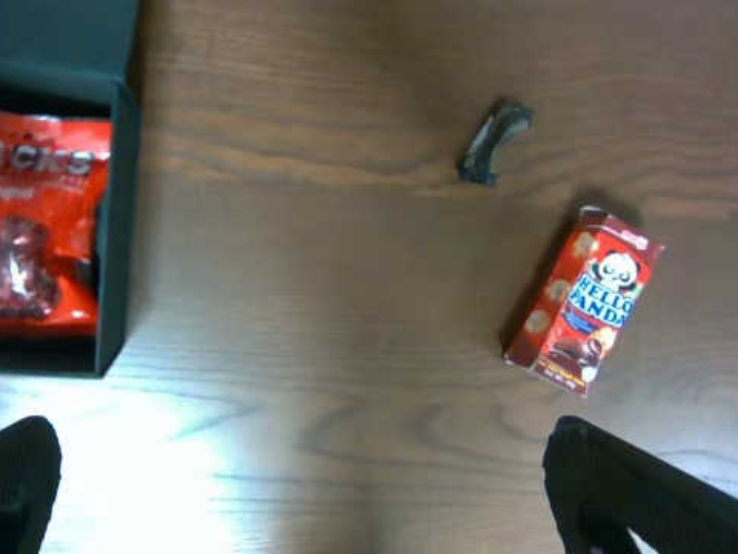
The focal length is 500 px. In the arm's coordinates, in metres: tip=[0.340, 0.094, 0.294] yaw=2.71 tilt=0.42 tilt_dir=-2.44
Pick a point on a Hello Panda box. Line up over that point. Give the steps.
Hello Panda box: at (578, 314)
Where the gripper would land: (230, 298)
Error right in the image ≈ 0.278 m
Error up in the image ≈ -0.012 m
Image right, in the arm's axes = (cos(yaw), sin(yaw)) = (cos(2.71), sin(2.71)) = (-0.908, 0.418)
Image up, in the arm's axes = (-sin(yaw), cos(yaw)) = (-0.418, -0.908)
Move = error right × image right + error up × image up = 0.278 × (-0.908, 0.418) + (-0.012) × (-0.418, -0.908) = (-0.247, 0.127) m
New position = tip + move = (0.340, 0.094) + (-0.247, 0.127) = (0.093, 0.221) m
Distance to move = √((-0.247)² + 0.127²) = 0.278 m
Lined up to begin with (within 0.02 m)? 0.278 ≥ 0.02, so no
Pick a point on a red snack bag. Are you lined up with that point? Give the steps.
Red snack bag: at (29, 160)
Where the gripper would land: (230, 298)
Error right in the image ≈ -0.130 m
Error up in the image ≈ 0.095 m
Image right, in the arm's axes = (cos(yaw), sin(yaw)) = (cos(2.71), sin(2.71)) = (-0.908, 0.418)
Image up, in the arm's axes = (-sin(yaw), cos(yaw)) = (-0.418, -0.908)
Move = error right × image right + error up × image up = -0.130 × (-0.908, 0.418) + 0.095 × (-0.418, -0.908) = (0.078, -0.141) m
New position = tip + move = (0.340, 0.094) + (0.078, -0.141) = (0.418, -0.047) m
Distance to move = √(0.078² + (-0.141)²) = 0.161 m
Lined up (within 0.02 m)? 0.161 ≥ 0.02, so no
